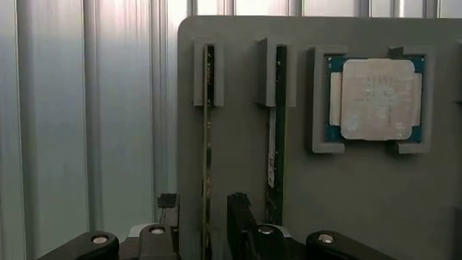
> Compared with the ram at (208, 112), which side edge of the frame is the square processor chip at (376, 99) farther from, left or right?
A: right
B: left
B
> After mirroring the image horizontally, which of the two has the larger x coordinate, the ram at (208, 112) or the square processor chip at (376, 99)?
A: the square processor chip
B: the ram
B
